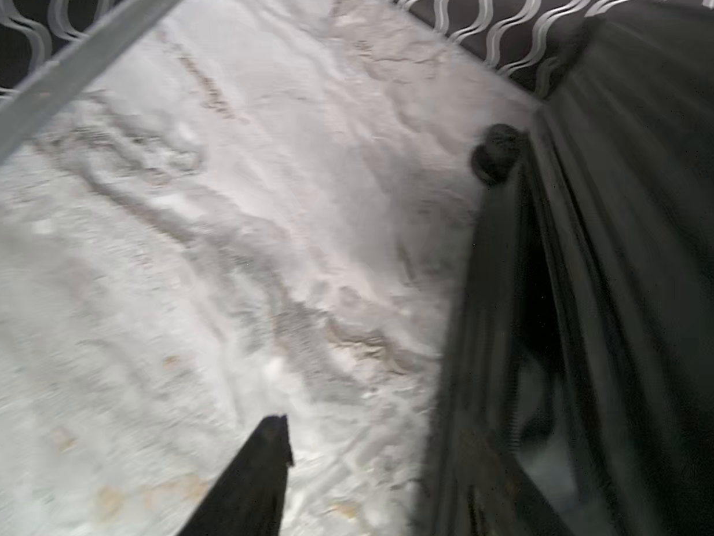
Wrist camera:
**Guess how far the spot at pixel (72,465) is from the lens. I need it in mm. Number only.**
241

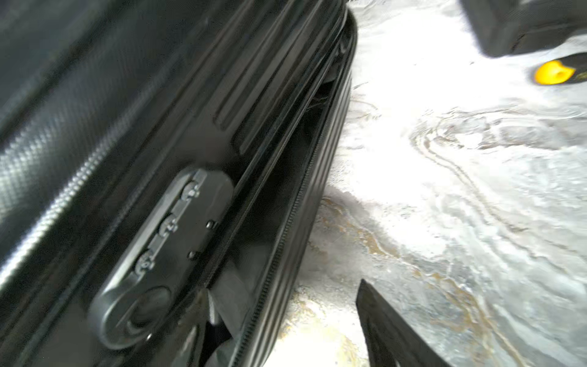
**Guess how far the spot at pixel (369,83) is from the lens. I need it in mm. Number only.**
301

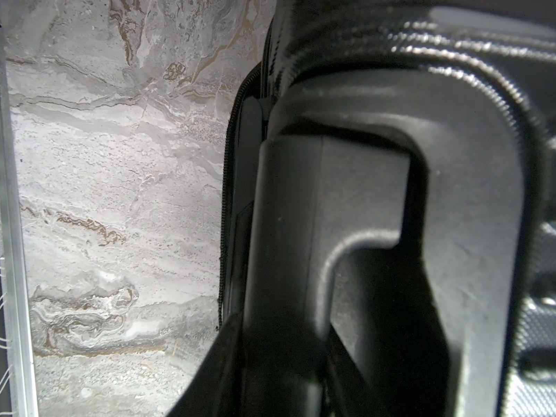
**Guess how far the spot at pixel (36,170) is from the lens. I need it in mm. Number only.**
244

